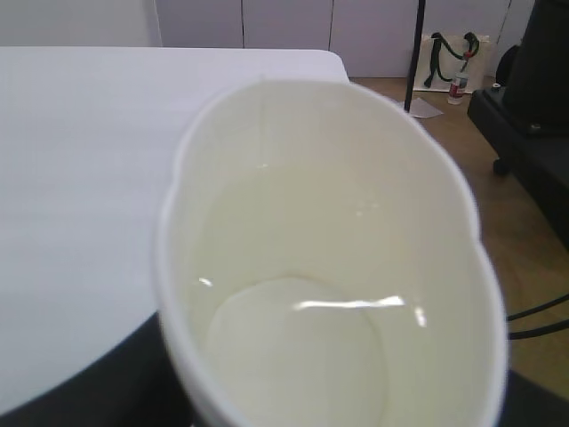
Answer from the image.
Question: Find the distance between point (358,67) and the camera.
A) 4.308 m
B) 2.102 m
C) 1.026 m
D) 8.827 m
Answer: B

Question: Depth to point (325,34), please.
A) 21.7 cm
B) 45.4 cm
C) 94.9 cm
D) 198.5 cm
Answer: D

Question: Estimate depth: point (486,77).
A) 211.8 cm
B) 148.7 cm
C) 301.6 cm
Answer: A

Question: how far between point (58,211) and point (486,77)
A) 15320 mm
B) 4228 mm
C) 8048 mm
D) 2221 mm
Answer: D

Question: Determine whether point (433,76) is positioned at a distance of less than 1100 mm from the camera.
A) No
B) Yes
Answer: A

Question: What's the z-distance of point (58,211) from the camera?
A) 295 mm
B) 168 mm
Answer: A

